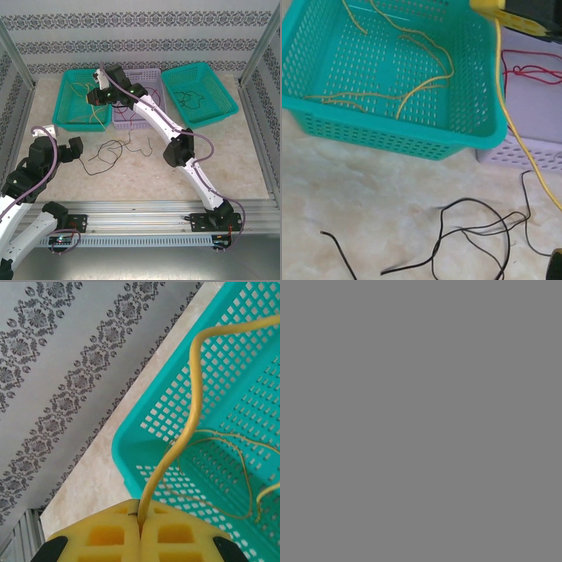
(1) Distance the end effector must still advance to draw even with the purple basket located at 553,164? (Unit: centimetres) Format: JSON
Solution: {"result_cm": 29.3}
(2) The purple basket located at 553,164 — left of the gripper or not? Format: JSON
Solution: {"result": false}
